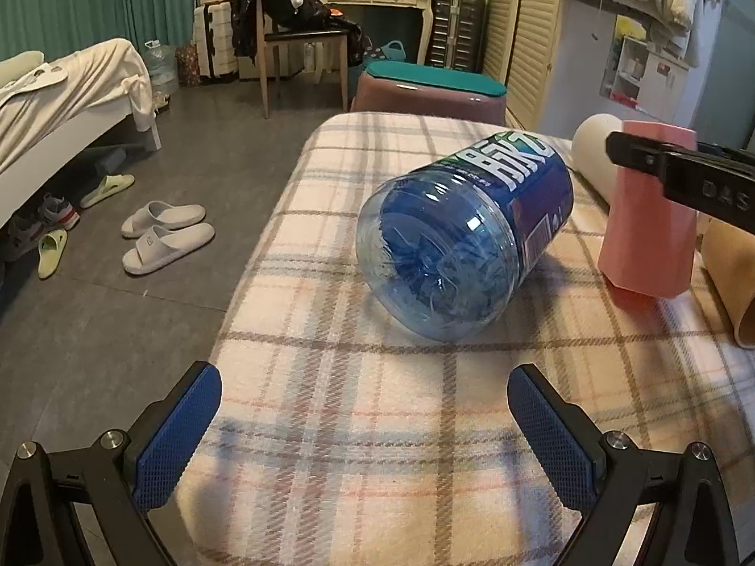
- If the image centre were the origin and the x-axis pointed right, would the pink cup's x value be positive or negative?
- Positive.
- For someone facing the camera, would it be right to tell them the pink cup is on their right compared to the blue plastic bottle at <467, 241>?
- No.
